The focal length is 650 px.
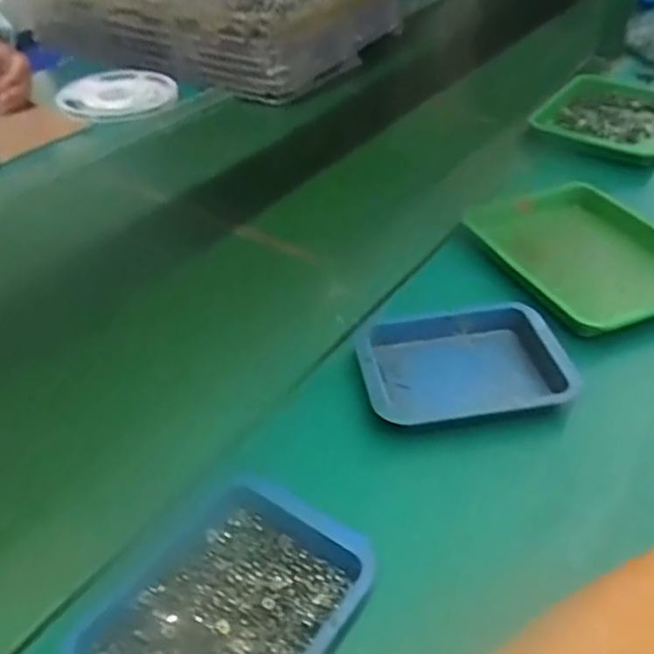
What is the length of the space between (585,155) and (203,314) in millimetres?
504

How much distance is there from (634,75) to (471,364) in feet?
2.239

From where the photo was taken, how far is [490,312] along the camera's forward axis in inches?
22.04

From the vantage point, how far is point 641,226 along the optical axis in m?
0.655

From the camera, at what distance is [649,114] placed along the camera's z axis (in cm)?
88.4

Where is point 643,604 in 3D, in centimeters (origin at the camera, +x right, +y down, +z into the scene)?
(14.8, 13.0, 30.4)

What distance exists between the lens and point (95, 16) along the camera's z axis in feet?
3.450

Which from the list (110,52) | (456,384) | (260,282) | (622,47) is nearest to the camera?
(456,384)

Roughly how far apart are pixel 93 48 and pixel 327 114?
413 mm

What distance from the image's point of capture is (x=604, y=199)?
2.309ft

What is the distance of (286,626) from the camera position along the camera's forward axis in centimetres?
36.4

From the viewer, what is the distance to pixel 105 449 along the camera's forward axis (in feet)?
2.610

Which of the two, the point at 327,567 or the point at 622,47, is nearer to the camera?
the point at 327,567

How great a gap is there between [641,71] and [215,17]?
0.640 meters

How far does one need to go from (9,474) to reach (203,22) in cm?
67.9

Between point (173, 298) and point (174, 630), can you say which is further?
point (173, 298)

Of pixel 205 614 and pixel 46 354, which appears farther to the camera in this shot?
pixel 46 354

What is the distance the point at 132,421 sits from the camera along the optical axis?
0.793 m

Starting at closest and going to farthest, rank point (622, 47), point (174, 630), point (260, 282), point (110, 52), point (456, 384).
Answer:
point (174, 630) → point (456, 384) → point (260, 282) → point (622, 47) → point (110, 52)

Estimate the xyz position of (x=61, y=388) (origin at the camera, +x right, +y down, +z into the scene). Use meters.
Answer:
(-0.316, 0.074, 0.773)

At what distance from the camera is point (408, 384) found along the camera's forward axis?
515 millimetres

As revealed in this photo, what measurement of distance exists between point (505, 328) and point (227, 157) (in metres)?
0.603

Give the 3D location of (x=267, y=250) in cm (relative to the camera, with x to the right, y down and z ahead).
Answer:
(-6.3, -8.1, 68.7)
